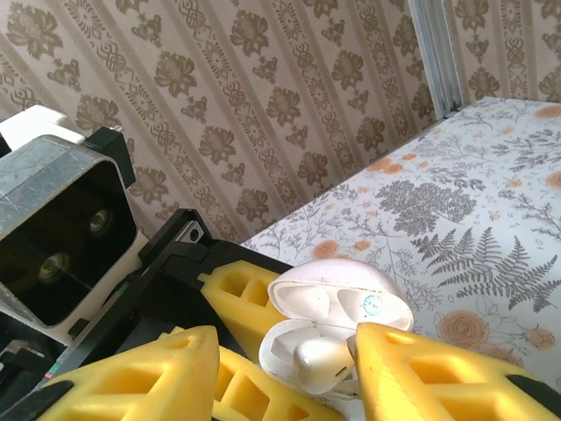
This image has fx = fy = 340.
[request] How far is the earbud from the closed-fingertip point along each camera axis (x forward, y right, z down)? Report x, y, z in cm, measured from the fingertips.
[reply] (-0.3, 1.0, 0.4)
